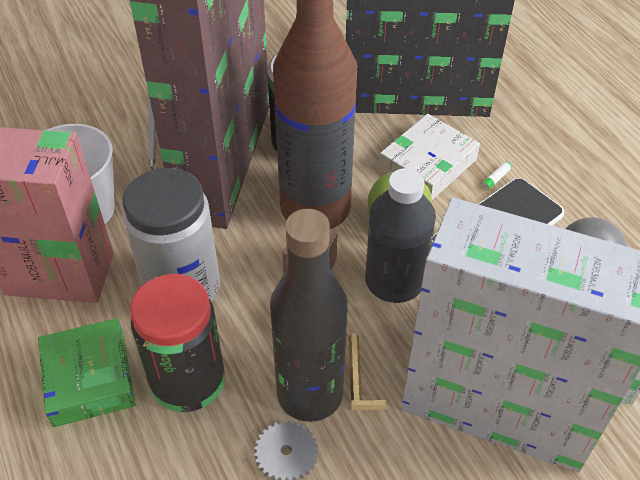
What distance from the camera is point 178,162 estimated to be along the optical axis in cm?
79.6

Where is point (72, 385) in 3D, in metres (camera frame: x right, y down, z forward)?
(-0.214, 0.126, 0.714)

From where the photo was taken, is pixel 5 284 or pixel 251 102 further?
pixel 251 102

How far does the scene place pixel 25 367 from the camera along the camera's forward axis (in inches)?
29.82

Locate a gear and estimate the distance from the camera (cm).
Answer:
(280, 442), 70.3 cm

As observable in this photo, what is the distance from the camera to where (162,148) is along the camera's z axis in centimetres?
78.5

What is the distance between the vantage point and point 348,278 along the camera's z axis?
823mm

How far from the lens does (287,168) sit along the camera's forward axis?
80.4 cm

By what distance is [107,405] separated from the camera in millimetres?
717

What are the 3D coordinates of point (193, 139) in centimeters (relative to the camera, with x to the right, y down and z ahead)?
(-11.8, -9.4, 76.8)

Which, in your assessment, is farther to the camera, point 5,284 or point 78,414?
point 5,284

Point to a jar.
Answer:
[178,342]

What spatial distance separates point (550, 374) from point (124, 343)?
38.6 cm

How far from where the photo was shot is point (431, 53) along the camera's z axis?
0.91m

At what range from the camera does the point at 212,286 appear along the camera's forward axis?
0.78 m

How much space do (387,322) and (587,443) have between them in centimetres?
21.6

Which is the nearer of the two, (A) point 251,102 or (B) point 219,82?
(B) point 219,82

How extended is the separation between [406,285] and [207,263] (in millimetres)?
189

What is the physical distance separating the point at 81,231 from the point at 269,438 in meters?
0.25
